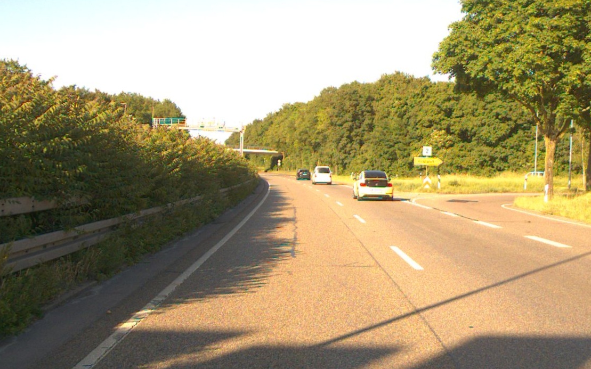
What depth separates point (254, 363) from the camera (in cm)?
702

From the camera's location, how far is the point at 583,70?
40479mm

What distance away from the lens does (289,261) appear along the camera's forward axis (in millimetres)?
14756

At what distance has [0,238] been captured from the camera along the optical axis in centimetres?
910

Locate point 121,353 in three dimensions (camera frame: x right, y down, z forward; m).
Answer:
(-1.47, 1.37, 7.43)

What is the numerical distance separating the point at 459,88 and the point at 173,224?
1265 inches

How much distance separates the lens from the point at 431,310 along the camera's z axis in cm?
975

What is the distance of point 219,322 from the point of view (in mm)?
8892

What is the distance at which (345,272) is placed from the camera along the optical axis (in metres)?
13.3

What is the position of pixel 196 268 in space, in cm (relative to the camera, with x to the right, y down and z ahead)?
(-155, 126, 1362)

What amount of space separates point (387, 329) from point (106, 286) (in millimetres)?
4683

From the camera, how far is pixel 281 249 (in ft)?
55.6

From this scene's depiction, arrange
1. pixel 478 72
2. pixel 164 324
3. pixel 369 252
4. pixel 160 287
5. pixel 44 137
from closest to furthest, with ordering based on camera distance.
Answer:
pixel 164 324
pixel 44 137
pixel 160 287
pixel 369 252
pixel 478 72

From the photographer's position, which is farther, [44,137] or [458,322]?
[44,137]

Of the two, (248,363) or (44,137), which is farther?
(44,137)

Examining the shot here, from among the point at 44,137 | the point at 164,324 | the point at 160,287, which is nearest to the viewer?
the point at 164,324

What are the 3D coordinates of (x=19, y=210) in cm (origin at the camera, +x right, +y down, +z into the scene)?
(-302, 27, 962)

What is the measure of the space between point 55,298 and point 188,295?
1689 mm

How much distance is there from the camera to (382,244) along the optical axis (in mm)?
18447

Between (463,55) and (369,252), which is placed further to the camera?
(463,55)

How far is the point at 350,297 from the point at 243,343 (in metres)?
2.95

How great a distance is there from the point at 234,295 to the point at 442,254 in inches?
253

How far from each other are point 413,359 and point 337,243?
456 inches
